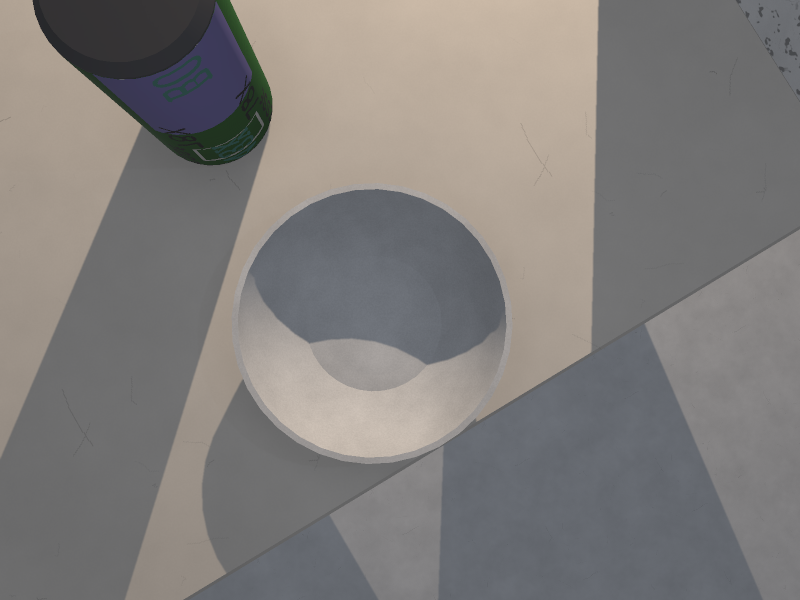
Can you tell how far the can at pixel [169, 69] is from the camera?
Around 225 millimetres.
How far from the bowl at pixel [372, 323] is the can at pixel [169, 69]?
The distance is about 161 millimetres.
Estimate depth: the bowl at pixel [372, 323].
The camera is 333 millimetres from the bowl at pixel [372, 323].
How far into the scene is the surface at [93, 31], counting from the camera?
Approximately 219 millimetres.
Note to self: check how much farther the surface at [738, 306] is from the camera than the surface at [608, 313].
Around 809 millimetres deeper.
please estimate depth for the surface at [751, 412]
It's 1139 millimetres away.
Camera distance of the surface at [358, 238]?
I'd estimate 329 millimetres.
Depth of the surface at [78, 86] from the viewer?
Somewhere near 341 millimetres.
